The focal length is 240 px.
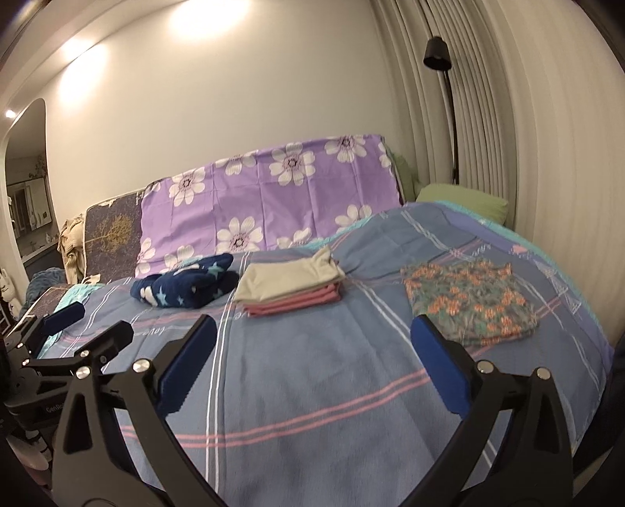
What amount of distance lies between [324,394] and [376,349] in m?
0.099

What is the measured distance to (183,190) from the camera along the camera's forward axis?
3.780ft

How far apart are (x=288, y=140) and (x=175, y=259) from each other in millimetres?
905

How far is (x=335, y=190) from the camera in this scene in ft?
3.906

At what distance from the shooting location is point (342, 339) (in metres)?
0.354

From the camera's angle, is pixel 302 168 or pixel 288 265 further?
pixel 302 168

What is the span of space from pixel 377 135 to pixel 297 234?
759 mm

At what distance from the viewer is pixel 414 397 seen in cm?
22.8

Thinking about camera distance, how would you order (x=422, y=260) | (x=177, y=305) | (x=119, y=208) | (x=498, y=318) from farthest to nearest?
(x=119, y=208), (x=422, y=260), (x=177, y=305), (x=498, y=318)

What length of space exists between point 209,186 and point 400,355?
1.188m

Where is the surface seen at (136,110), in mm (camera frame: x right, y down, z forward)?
(-1137, -884, 1032)

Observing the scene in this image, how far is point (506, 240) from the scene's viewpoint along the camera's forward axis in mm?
525

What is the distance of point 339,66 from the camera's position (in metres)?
1.221

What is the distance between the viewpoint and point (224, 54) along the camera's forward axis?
1059mm

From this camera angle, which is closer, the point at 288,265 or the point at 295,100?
the point at 288,265

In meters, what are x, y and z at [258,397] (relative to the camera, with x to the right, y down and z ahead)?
(-0.076, 0.210, 0.281)

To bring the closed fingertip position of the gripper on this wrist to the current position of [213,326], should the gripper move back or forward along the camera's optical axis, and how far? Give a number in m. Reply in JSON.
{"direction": "back", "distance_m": 0.024}

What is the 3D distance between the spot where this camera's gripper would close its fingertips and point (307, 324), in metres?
0.299

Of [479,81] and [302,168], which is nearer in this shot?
[479,81]

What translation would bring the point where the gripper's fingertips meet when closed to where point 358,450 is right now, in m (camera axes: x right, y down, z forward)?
(0.049, 0.185, 0.059)

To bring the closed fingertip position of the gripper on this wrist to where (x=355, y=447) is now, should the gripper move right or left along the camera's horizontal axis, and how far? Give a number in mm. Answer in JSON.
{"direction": "right", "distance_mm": 46}

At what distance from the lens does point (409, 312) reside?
1.200 feet

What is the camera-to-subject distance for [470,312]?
0.978ft

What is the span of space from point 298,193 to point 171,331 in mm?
898

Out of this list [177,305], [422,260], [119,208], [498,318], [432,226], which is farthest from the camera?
[119,208]

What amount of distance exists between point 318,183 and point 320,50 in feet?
3.130

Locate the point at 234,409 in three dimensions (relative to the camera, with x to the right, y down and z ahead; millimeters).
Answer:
(-108, 224, 263)
